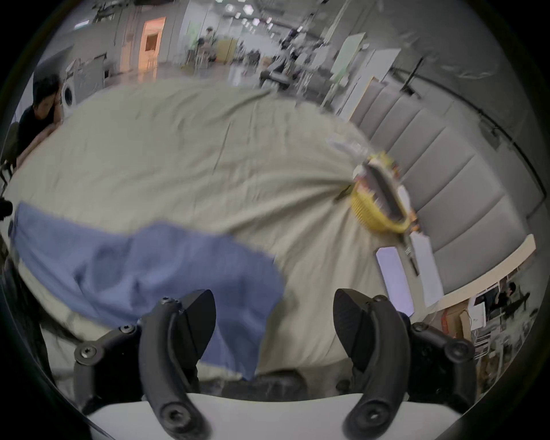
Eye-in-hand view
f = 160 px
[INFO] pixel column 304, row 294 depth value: 8.1in
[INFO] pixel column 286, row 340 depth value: 6.5in
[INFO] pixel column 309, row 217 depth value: 11.2in
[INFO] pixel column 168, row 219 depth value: 7.9in
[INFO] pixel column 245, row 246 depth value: 8.5in
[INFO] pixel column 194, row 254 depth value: 7.2in
